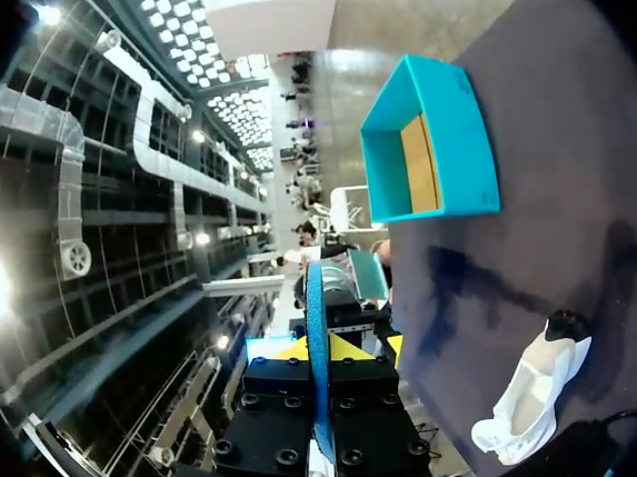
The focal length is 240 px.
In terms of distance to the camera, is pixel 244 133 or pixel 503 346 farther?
pixel 244 133

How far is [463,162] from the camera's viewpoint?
1.010 feet

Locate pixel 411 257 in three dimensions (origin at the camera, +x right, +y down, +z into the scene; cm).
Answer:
(30.6, 6.0, 72.4)

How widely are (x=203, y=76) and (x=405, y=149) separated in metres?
8.128

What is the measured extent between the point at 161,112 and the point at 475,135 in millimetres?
7419

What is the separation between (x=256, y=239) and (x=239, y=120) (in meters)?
4.411

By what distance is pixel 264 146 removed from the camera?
7827 millimetres

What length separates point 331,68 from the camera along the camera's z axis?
14.504 feet

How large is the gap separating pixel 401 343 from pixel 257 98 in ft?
28.300

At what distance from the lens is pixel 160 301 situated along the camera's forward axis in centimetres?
504.8

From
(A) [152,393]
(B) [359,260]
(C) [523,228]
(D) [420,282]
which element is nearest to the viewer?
(C) [523,228]

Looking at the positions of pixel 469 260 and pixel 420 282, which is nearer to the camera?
pixel 469 260

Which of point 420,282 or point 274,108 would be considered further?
point 274,108

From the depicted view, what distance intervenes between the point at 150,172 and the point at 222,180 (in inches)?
134.14

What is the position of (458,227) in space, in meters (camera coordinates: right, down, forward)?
(0.314, -0.028, 0.459)

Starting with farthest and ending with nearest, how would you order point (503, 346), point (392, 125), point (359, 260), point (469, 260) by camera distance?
point (359, 260) → point (392, 125) → point (469, 260) → point (503, 346)

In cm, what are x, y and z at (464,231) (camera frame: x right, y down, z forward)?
(31.6, -1.8, 44.0)

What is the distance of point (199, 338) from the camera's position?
19.389 feet

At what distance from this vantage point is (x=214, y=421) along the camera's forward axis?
5.095m

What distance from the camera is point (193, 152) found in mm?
6518

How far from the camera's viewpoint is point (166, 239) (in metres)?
5.640

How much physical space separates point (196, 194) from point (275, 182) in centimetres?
273.4

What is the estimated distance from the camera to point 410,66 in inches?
11.85
